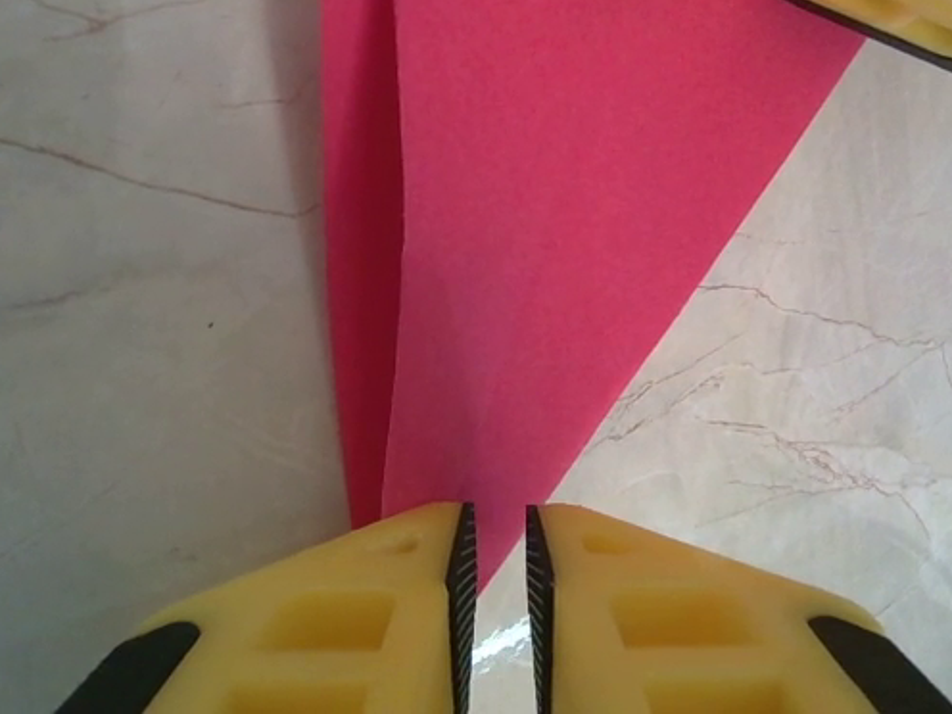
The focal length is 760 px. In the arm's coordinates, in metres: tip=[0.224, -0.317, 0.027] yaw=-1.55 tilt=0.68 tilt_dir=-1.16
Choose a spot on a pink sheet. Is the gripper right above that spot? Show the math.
Pink sheet: at (605, 98)
Where the gripper would land: (461, 511)
Offset right in the picture ≈ 0.022 m
Offset up in the picture ≈ 0.054 m
Picture right, in the arm's axes = (cos(yaw), sin(yaw)) = (cos(-1.55), sin(-1.55)) = (0.021, -1.000)
Picture up, in the arm's axes = (-sin(yaw), cos(yaw)) = (1.000, 0.021)
Move = offset right × picture right + offset up × picture up = 0.022 × (0.021, -1.000) + 0.054 × (1.000, 0.021) = (0.054, -0.021) m
New position = tip + move = (0.224, -0.317) + (0.054, -0.021) = (0.278, -0.338) m
Length of the move = √(0.054² + (-0.021)²) = 0.058 m
Lined up (within 0.02 m)? 0.058 ≥ 0.02, so no
